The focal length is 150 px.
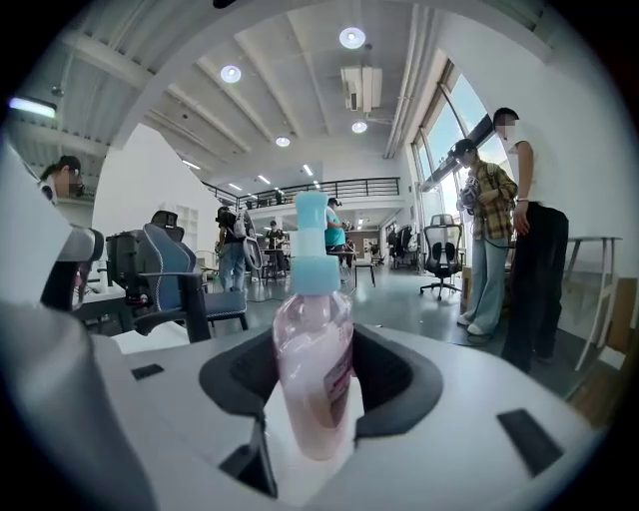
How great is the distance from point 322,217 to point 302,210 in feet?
0.037

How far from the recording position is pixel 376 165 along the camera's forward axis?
5.242 metres

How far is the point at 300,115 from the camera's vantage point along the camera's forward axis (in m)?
4.307

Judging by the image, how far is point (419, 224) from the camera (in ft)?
10.957

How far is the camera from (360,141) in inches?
202.39

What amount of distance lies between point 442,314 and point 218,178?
31.225ft

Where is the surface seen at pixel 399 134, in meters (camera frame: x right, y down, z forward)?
(2.605, -3.857, 3.797)

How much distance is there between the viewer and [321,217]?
7.5cm

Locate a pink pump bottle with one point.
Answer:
[314, 369]

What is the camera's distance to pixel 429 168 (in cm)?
322.2

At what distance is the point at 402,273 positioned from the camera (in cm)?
361.6

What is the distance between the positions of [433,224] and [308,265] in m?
2.311

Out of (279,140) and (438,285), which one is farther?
(279,140)

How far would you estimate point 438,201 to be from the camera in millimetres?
3094

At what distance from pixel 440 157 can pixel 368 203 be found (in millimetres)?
2881

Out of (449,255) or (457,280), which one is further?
(457,280)

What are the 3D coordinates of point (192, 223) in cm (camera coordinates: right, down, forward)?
(-321.9, -75.8, 311.4)

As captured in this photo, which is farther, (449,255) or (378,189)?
(378,189)
